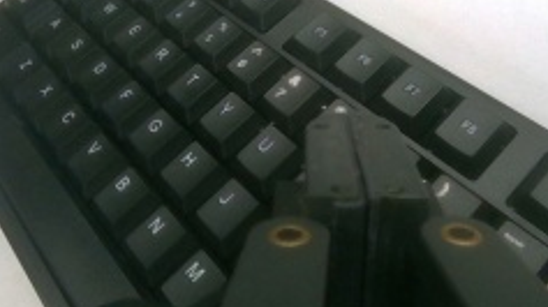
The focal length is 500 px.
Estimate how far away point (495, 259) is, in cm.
6.3
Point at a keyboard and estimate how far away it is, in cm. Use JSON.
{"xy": [130, 88], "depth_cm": 16.9}
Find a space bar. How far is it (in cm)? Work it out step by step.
Position in the image: (86, 273)
Edges: (28, 238), (76, 206)
Size in pixels = sqrt((76 - 28)^2 + (238 - 206)^2) = 58 px
Physical size: about 1.7 cm
Depth = focal length * physical size / size in pixels = 500 * 1.7 / 58 = 14.7 cm
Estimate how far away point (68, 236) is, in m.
0.145
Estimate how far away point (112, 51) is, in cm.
18.7
